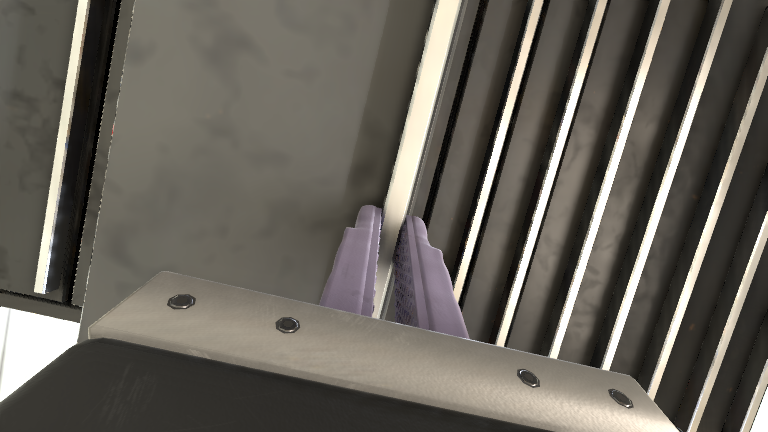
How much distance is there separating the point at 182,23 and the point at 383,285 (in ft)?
0.573

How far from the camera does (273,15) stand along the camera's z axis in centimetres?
17.8

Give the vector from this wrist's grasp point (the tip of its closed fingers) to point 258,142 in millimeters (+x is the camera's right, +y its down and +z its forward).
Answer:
(-72, -49, -1)

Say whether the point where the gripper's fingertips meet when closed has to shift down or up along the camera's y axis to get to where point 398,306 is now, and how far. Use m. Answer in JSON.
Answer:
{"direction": "down", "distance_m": 0.027}

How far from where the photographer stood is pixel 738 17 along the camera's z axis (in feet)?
1.320

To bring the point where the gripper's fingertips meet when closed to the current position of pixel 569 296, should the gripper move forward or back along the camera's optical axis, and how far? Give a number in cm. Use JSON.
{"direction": "forward", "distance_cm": 22.5}

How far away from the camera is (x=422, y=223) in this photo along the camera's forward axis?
174 mm

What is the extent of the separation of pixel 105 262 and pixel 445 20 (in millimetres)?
225

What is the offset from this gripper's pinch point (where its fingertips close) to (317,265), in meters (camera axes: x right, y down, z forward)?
(-0.041, 0.021, 0.008)

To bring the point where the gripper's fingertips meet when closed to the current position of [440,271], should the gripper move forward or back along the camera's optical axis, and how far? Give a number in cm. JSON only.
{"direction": "back", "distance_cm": 5.8}

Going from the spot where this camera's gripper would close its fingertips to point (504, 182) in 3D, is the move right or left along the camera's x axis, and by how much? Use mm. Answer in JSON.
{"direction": "right", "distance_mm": 147}

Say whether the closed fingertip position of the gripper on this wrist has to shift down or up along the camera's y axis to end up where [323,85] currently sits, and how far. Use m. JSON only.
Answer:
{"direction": "up", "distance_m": 0.080}

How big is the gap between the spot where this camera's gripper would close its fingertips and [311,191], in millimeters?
49

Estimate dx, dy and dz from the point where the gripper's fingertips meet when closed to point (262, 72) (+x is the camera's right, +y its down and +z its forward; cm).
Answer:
(-6.8, -8.6, -0.5)

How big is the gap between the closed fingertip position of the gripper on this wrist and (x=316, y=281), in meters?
0.052

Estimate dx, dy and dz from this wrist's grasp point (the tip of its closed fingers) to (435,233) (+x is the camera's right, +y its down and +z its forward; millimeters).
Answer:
(62, 14, 232)

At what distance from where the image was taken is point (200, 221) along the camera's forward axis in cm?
18.8

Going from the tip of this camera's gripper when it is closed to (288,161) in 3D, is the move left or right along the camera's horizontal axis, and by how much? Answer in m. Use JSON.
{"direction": "left", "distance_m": 0.056}

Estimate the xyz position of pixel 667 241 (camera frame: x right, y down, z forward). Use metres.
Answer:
(0.365, 0.033, 0.429)
